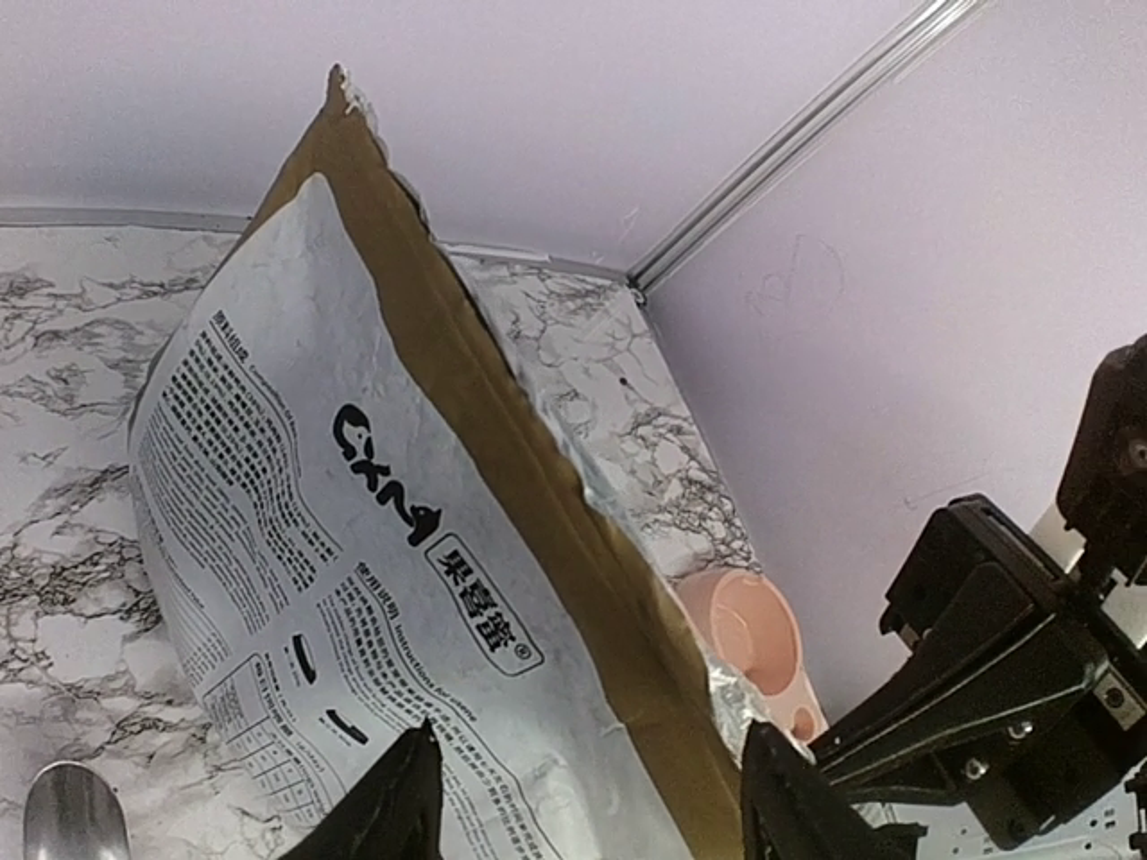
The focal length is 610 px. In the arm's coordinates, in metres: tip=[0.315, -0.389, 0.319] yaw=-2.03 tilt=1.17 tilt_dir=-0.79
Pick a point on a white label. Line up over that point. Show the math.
White label: at (352, 592)
Spot straight below the gripper: (279, 775)
Offset right in the picture ~ -0.022 m (measured in the arm's xy plane; from this camera angle, the point appears right of the landing spot)
Offset up in the picture ~ 0.053 m
Picture right, in the arm's axes = (cos(yaw), sin(yaw)) = (cos(-2.03), sin(-2.03)) = (-0.443, -0.896)
Picture up, in the arm's axes = (-sin(yaw), cos(yaw)) = (0.896, -0.443)
Move = offset right * picture right + offset up * picture up = -0.022 * (-0.443, -0.896) + 0.053 * (0.896, -0.443) = (0.057, -0.004) m
Target = tip + move = (0.315, -0.389) + (0.057, -0.004) = (0.372, -0.393) m
Distance to move = sqrt(0.057**2 + (-0.004)**2) = 0.057 m
Lined up before the move (within 0.02 m)? 0.057 >= 0.02, so no
